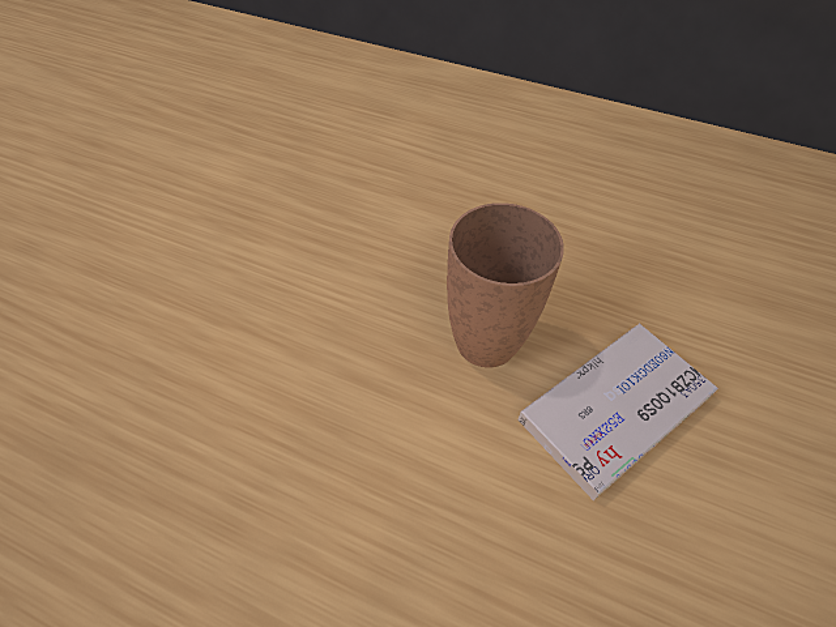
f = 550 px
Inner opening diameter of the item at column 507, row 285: 5 cm
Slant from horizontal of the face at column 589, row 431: 0 deg
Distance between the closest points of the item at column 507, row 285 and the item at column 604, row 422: 3 cm
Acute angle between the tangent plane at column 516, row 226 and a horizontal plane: 89 deg
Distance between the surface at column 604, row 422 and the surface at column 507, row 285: 10 cm
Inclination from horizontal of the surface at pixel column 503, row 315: 88 deg
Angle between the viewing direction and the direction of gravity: 37 deg
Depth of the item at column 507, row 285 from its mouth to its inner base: 9 cm
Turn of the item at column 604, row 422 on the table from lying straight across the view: 37 deg
